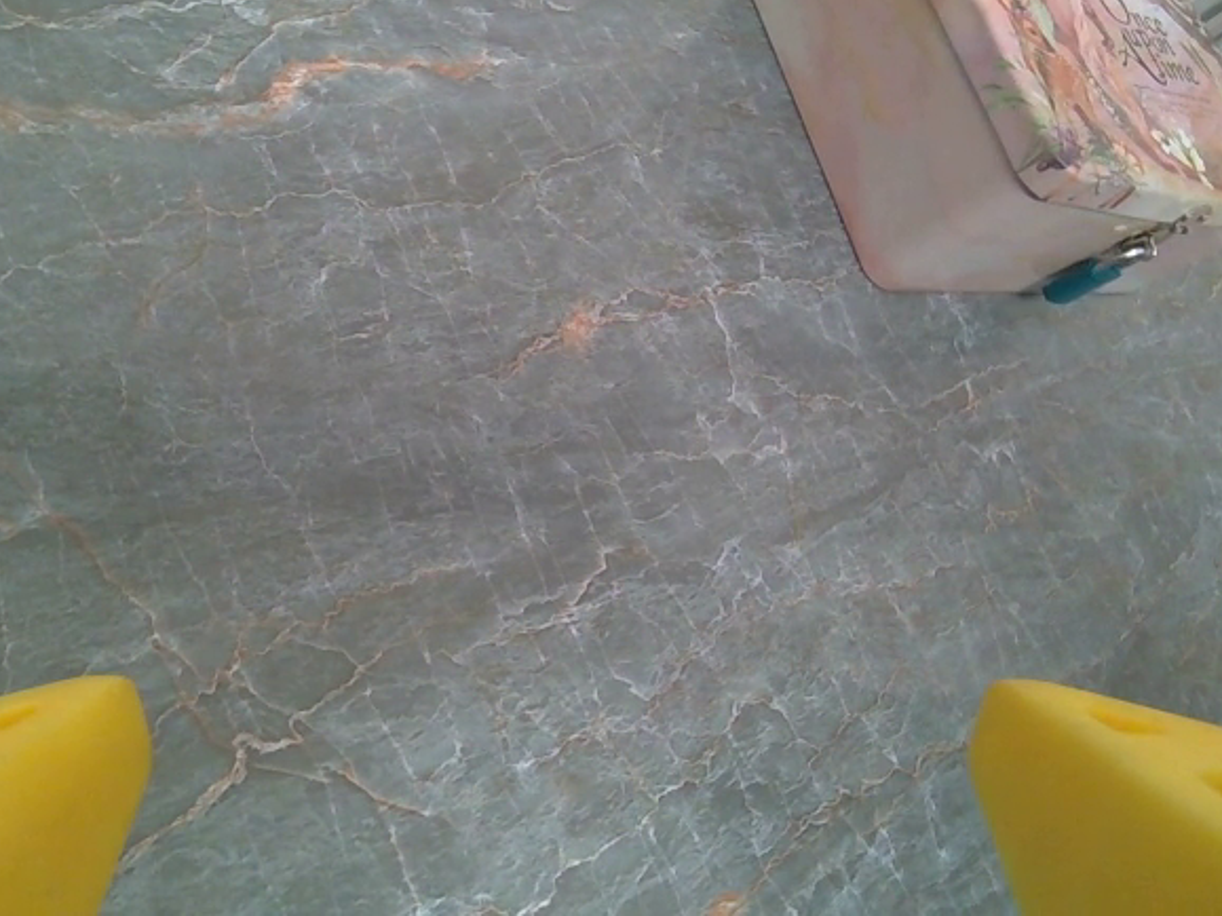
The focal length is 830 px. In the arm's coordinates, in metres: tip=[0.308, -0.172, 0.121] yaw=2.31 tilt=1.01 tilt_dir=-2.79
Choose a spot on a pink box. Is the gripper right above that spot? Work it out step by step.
Pink box: pixel (1009, 83)
Going straight down, the gripper lands at: (304, 763)
Error right in the picture ≈ 0.197 m
Error up in the picture ≈ 0.221 m
Picture right, in the arm's axes = (cos(yaw), sin(yaw)) = (cos(2.31), sin(2.31)) = (-0.674, 0.739)
Picture up, in the arm's axes = (-sin(yaw), cos(yaw)) = (-0.739, -0.674)
Move = error right · picture right + error up · picture up = 0.197 · (-0.674, 0.739) + 0.221 · (-0.739, -0.674) = (-0.296, -0.003) m
Target = tip + move = (0.308, -0.172) + (-0.296, -0.003) = (0.012, -0.175) m
Distance to move = √((-0.296)² + (-0.003)²) = 0.296 m
Lined up (within 0.02 m)? 0.296 ≥ 0.02, so no
